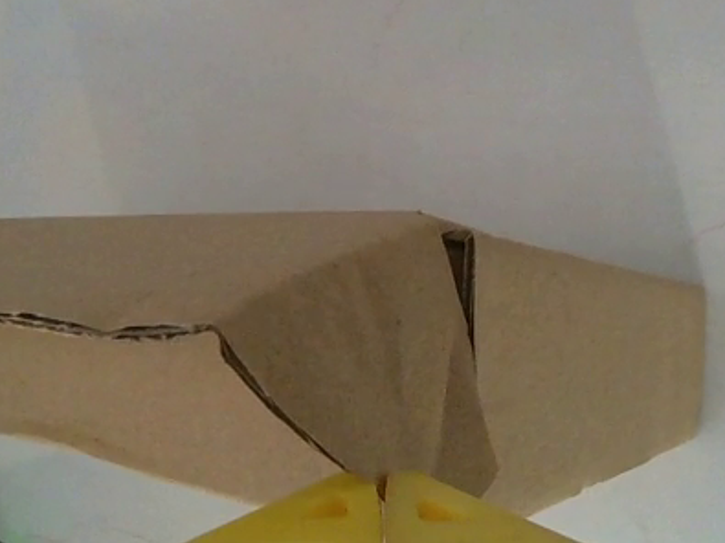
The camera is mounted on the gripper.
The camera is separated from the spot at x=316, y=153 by 34 centimetres.
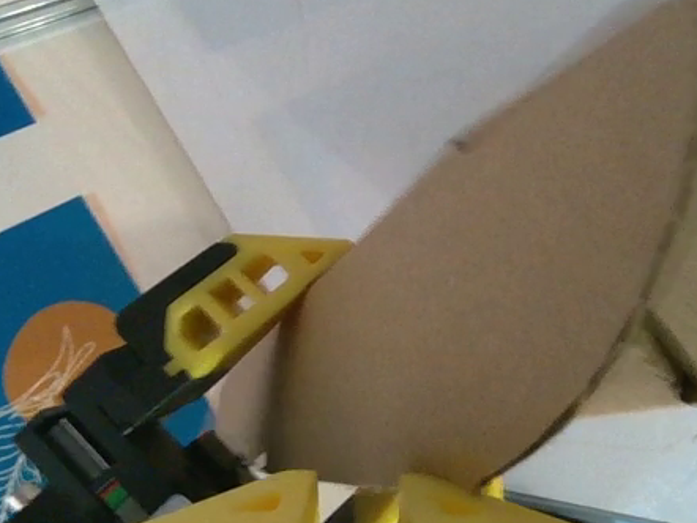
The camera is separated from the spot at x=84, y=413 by 16 centimetres.
